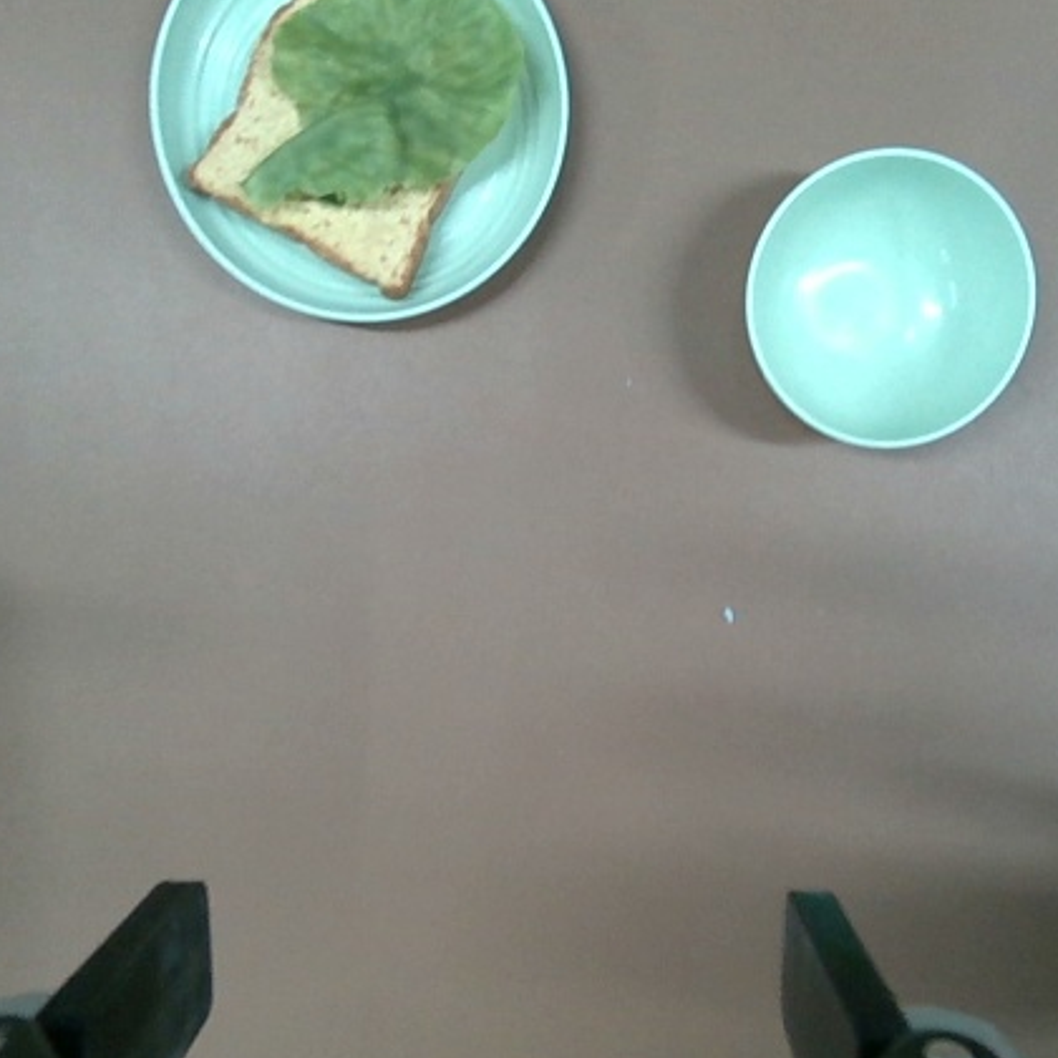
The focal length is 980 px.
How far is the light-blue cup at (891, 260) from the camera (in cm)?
44.7
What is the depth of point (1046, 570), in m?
0.52
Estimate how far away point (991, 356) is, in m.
0.47
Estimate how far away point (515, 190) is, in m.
0.48
